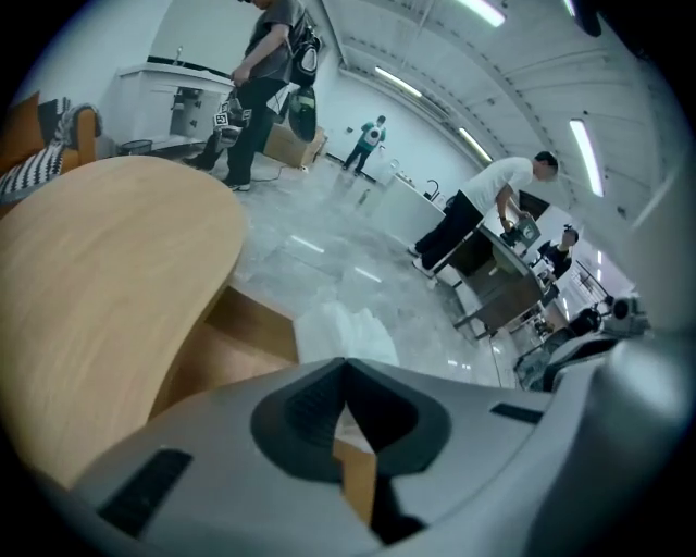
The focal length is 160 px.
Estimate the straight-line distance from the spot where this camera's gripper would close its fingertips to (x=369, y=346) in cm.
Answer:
1.7

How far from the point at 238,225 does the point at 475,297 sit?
1.862 m

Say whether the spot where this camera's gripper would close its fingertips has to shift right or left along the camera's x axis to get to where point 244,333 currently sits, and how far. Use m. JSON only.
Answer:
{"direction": "left", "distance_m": 0.153}

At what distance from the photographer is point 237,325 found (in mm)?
203

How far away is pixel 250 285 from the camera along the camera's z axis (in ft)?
1.979

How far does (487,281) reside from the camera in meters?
1.386

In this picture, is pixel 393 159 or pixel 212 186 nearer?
pixel 212 186

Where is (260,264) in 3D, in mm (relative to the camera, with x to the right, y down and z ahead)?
(-389, -64, 692)

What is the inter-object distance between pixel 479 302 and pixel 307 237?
1627 mm

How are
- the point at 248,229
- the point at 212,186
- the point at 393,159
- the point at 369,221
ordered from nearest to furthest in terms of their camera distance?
1. the point at 212,186
2. the point at 248,229
3. the point at 369,221
4. the point at 393,159

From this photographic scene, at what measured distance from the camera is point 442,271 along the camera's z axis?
2015 millimetres

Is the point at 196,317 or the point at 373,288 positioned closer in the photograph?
the point at 196,317

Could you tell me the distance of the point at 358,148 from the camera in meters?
3.268

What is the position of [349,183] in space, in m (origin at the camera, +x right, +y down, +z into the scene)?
(0.060, -1.761, 2.764)

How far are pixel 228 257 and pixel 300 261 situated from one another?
0.710m

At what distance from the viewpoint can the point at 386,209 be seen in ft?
5.769

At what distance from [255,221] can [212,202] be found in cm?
80.5

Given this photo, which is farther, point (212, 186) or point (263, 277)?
point (263, 277)

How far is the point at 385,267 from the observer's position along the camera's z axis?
4.163 feet

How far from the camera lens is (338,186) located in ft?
7.300

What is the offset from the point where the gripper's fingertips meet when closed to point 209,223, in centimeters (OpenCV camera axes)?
(-16.7, -11.8, 4.3)

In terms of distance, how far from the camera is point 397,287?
3.804 feet

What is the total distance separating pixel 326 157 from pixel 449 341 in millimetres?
5033

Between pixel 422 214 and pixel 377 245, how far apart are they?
0.769m

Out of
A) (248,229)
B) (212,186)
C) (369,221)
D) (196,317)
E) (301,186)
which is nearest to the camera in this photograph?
(196,317)

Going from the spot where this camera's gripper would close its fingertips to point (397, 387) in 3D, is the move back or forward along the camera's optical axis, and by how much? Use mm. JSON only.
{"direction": "back", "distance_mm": 41}

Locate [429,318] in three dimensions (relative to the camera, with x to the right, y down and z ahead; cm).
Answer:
(60.6, 28.8, 111.3)
